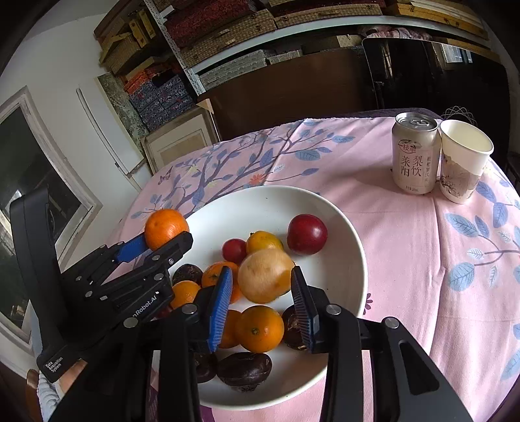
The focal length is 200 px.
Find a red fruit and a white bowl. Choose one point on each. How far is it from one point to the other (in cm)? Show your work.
Red fruit: pixel (307, 233), depth ≈ 18.1 cm
White bowl: pixel (338, 268), depth ≈ 17.0 cm
Offset across the image ≈ 4.2 cm
Depth offset = 18.1 − 17.0 = 1.1 cm
Total distance = √(offset across the image² + depth offset²) = √(4.2² + 1.1²) = 4.3 cm
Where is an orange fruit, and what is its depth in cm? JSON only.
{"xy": [165, 224], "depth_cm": 16.8}
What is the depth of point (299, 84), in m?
0.80
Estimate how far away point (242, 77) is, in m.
0.84
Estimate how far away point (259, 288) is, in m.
0.12
